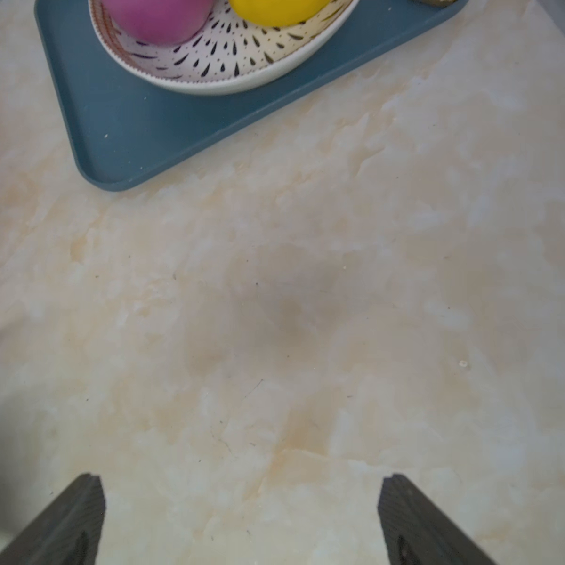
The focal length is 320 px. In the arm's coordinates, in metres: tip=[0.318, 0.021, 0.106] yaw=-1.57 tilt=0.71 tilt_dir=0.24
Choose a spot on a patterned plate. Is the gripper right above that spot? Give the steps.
Patterned plate: at (235, 55)
Where the gripper would land: (284, 423)
Offset right in the picture: about -0.030 m
Offset up in the picture: about 0.229 m
Picture right, in the arm's axes = (cos(yaw), sin(yaw)) = (cos(-1.57), sin(-1.57)) = (0.001, -1.000)
Picture up, in the arm's axes = (-sin(yaw), cos(yaw)) = (1.000, 0.001)
Move = offset right * picture right + offset up * picture up = -0.030 * (0.001, -1.000) + 0.229 * (1.000, 0.001) = (0.229, 0.030) m
New position = tip + move = (0.318, 0.021) + (0.229, 0.030) = (0.547, 0.051) m
Distance to move = sqrt(0.229^2 + 0.030^2) = 0.231 m
Lined up (within 0.02 m)? 0.231 >= 0.02, so no
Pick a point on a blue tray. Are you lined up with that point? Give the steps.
Blue tray: at (160, 126)
Where the gripper would land: (284, 423)
Offset right in the picture: about -0.090 m
Offset up in the picture: about 0.193 m
Picture right, in the arm's axes = (cos(yaw), sin(yaw)) = (cos(-1.57), sin(-1.57)) = (0.001, -1.000)
Picture up, in the arm's axes = (-sin(yaw), cos(yaw)) = (1.000, 0.001)
Move = offset right * picture right + offset up * picture up = -0.090 * (0.001, -1.000) + 0.193 * (1.000, 0.001) = (0.193, 0.090) m
New position = tip + move = (0.318, 0.021) + (0.193, 0.090) = (0.511, 0.111) m
Distance to move = sqrt(0.193^2 + 0.090^2) = 0.213 m
Lined up (within 0.02 m)? 0.213 >= 0.02, so no
